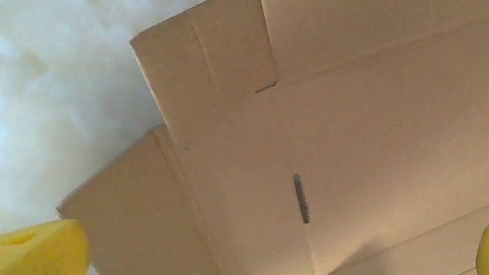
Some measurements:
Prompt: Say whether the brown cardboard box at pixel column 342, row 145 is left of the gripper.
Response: no

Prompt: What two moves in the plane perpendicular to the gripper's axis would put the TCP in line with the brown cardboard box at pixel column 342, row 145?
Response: right by 1.2 in, down by 1.6 in

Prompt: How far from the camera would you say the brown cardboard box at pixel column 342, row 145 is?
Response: 8.2 in

